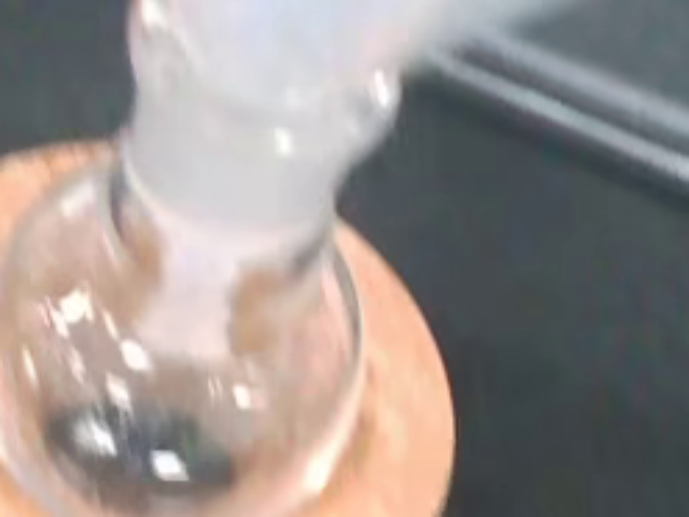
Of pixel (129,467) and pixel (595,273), pixel (595,273) is lower.
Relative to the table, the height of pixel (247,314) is 0.051m.
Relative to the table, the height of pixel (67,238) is 0.045m.
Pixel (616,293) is 0.000m above the table.
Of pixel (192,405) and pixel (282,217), pixel (192,405) is lower.
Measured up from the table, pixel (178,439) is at 0.037m.
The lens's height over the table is 0.199m.
